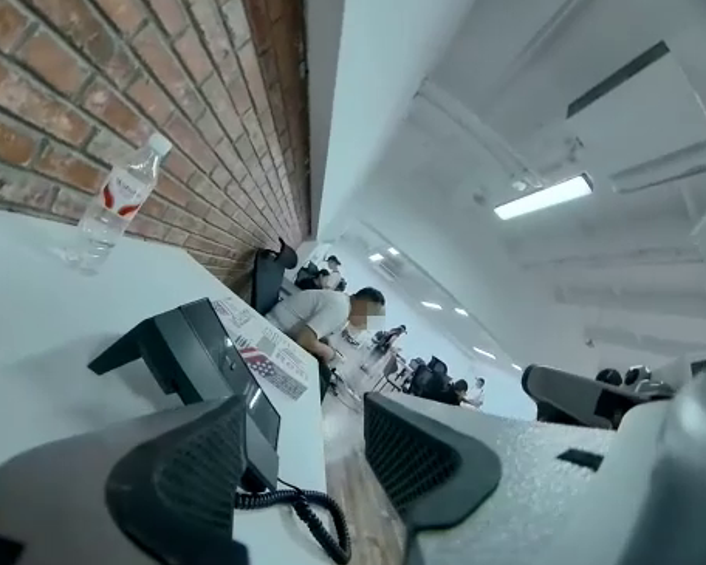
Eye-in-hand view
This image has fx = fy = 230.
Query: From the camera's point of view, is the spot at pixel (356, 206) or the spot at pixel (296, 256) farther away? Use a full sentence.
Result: In terms of distance to the camera, between the spot at pixel (296, 256) and the spot at pixel (356, 206) the larger belongs to the spot at pixel (356, 206).
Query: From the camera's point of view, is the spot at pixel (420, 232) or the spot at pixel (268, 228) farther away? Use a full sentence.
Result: In terms of distance to the camera, between the spot at pixel (268, 228) and the spot at pixel (420, 232) the larger belongs to the spot at pixel (420, 232).
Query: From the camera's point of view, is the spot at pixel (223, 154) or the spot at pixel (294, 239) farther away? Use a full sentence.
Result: In terms of distance to the camera, between the spot at pixel (294, 239) and the spot at pixel (223, 154) the larger belongs to the spot at pixel (294, 239).
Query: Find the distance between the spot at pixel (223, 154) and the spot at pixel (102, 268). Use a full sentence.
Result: A straight line from the spot at pixel (223, 154) to the spot at pixel (102, 268) would be 1.6 feet long.
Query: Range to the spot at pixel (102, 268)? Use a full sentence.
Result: The spot at pixel (102, 268) has a depth from the camera of 0.8 feet.
